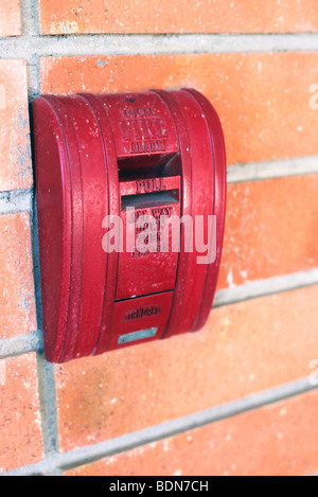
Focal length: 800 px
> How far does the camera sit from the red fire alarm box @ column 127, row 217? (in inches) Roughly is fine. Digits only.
17
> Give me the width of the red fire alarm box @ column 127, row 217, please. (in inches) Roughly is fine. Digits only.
4
